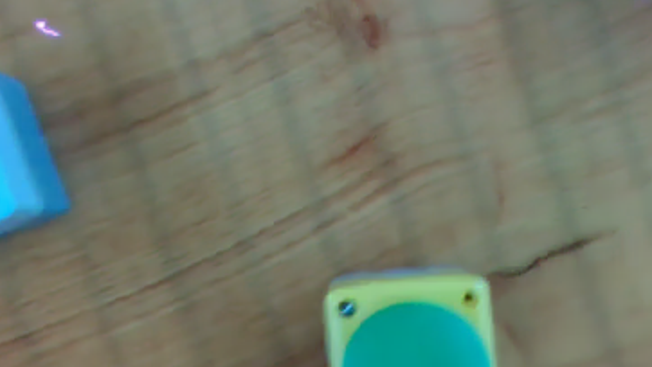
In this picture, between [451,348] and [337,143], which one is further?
[337,143]

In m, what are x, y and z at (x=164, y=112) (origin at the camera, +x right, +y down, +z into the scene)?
(-0.081, -0.036, 0.415)

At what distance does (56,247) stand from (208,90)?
0.363 feet

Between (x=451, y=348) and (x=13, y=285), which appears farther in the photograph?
(x=13, y=285)

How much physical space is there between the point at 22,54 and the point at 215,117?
10.1cm

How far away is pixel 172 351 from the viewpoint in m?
0.41

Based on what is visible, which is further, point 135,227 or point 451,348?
point 135,227

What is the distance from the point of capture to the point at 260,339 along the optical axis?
413mm

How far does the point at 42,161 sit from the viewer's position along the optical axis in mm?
398

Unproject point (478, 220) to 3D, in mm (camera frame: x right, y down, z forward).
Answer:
(78, 19, 413)

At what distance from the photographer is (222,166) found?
0.41m

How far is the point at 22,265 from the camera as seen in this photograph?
41.5cm

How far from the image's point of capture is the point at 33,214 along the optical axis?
0.37 meters

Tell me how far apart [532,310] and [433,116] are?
0.11 metres

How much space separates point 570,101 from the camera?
1.354 ft

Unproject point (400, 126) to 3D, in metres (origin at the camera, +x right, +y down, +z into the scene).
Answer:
(0.038, -0.029, 0.414)

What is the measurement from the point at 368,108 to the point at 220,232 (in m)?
0.10

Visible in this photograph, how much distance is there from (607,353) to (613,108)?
0.12 metres

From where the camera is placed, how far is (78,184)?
41.5cm

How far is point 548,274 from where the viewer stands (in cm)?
41.2

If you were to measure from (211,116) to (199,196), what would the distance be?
0.04 metres
